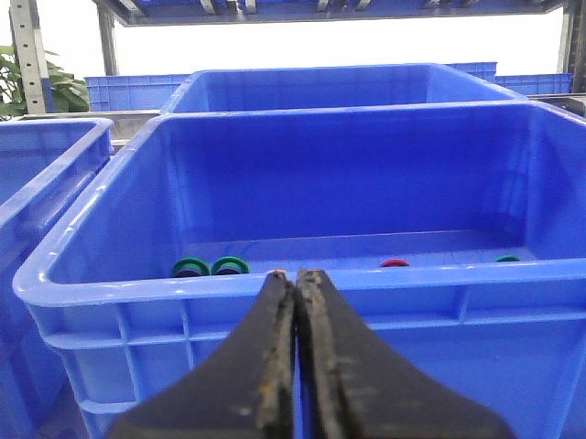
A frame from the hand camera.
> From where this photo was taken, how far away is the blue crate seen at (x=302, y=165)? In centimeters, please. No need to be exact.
approximately 51 cm
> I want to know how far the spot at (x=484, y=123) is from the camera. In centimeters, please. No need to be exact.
approximately 50 cm
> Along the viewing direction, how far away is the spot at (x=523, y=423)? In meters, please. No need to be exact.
approximately 0.27 m
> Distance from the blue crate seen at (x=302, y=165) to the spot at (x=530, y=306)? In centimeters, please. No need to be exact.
approximately 32 cm
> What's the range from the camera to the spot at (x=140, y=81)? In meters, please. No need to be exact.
approximately 1.44 m
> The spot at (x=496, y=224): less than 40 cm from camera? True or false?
false
